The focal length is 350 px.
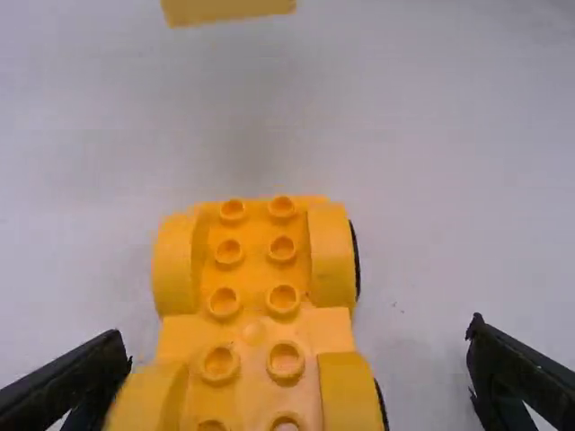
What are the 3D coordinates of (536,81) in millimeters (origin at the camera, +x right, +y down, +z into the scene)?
(136, -78, 195)

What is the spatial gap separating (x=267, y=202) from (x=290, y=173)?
4.2 centimetres

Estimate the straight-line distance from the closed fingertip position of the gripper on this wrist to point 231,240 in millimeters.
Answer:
35

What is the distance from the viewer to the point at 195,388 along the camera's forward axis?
0.08 meters

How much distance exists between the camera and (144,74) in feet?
0.69

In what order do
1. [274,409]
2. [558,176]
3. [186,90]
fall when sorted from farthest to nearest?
1. [186,90]
2. [558,176]
3. [274,409]

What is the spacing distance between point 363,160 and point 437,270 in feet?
0.20

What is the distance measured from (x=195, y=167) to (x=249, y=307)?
8.7cm

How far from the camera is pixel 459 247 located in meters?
0.13

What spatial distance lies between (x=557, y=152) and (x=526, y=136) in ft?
0.05

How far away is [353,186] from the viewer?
148 mm

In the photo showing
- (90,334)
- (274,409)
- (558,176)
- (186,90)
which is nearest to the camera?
(274,409)

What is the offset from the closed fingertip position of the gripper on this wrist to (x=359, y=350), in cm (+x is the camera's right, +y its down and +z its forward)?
(1.9, 0.5, 1.1)

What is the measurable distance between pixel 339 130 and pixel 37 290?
0.14 metres

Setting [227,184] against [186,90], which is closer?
[227,184]

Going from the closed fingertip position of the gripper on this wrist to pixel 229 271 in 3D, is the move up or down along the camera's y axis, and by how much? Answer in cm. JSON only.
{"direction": "up", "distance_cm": 1.9}

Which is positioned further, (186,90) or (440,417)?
(186,90)

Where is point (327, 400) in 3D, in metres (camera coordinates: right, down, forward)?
(0.006, 0.036, 0.070)

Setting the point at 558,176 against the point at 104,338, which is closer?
the point at 104,338

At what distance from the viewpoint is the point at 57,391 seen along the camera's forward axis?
0.225ft

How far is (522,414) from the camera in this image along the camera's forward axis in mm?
80

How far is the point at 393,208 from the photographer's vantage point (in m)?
0.14

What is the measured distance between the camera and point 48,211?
14.4 cm

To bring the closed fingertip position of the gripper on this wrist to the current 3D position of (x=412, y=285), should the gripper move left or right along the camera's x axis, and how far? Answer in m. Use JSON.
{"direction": "right", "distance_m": 0.039}

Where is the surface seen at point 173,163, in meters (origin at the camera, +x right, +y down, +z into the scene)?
(-0.056, -0.025, 0.160)

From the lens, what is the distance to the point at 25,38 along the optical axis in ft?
0.81

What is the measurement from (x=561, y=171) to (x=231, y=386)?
160 millimetres
